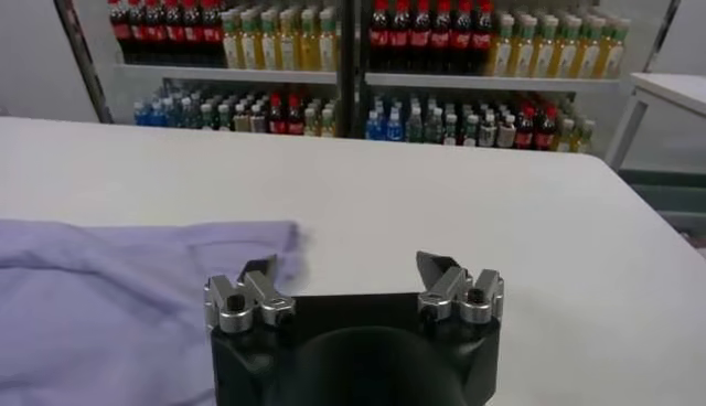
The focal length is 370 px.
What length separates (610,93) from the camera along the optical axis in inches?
51.33

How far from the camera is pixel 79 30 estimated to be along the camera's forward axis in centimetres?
130.5

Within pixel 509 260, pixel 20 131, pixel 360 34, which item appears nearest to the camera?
pixel 509 260

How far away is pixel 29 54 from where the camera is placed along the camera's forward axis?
2.074 meters

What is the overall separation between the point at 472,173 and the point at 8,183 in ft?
2.153

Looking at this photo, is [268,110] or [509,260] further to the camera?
[268,110]

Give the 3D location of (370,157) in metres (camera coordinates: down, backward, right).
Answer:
(-0.079, -0.580, 0.020)

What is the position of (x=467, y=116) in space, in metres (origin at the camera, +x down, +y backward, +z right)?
(-0.351, -1.413, 0.426)

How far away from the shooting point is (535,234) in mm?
416

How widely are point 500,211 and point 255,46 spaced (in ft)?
4.011

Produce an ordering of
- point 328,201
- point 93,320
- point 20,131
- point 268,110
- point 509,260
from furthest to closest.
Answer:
point 268,110, point 20,131, point 328,201, point 509,260, point 93,320

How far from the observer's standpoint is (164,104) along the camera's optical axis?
1.492m

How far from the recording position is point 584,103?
1556 mm

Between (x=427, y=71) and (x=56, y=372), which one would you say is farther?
(x=427, y=71)

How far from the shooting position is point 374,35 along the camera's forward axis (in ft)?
4.244

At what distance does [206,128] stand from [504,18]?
1.207 meters

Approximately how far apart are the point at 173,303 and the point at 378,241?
0.210 meters

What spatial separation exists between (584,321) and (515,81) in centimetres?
118.0

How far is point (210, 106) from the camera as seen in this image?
1496mm

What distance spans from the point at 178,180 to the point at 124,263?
0.566ft

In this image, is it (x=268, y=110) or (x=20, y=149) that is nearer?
(x=20, y=149)

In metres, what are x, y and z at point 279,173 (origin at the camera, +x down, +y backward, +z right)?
(-0.049, -0.535, -0.113)

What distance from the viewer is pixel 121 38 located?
1.389m
